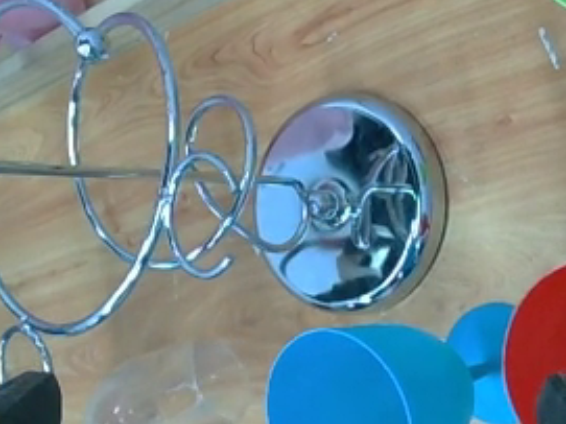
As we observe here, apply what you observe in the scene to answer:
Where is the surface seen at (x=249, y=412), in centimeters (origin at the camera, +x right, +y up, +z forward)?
(-2.5, -15.4, 61.4)

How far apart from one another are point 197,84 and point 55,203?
21.0 centimetres

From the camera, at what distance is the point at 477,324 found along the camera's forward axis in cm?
49.0

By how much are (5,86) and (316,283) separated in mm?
376

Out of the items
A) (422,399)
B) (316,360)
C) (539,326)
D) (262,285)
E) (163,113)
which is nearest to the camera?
(539,326)

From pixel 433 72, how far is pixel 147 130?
10.61 inches

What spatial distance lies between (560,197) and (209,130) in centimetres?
28.6

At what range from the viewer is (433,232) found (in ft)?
1.650

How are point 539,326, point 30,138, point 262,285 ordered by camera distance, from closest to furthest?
point 539,326, point 262,285, point 30,138

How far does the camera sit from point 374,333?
360mm

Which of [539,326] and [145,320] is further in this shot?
[145,320]

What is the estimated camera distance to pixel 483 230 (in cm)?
49.2

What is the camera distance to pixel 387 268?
1.687 ft

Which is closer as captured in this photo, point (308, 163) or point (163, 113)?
point (308, 163)

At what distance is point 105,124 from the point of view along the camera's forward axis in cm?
72.2

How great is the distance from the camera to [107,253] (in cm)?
72.2

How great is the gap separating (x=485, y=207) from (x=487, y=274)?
4.1cm

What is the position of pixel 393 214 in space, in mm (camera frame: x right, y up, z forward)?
(70, -2, 511)

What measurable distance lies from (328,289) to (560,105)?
0.188 m

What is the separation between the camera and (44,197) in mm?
780

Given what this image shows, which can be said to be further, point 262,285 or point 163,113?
point 163,113

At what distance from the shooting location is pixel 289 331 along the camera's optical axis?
1.932ft

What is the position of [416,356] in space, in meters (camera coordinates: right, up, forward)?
(0.060, -0.064, 0.357)
